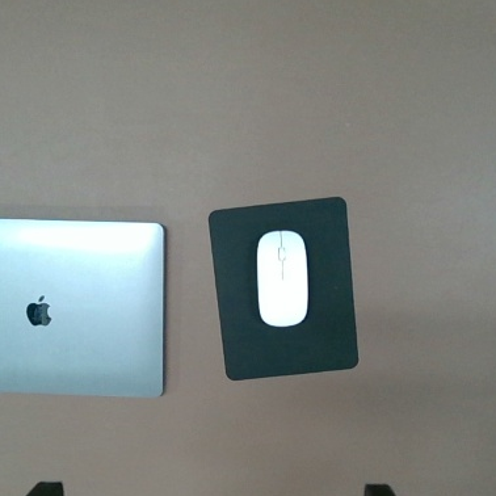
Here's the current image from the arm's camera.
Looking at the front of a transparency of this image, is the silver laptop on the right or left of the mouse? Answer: left
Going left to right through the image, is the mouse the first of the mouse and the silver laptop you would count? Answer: no
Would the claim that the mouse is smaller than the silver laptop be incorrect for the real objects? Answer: no
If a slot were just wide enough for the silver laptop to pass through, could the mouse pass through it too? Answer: yes
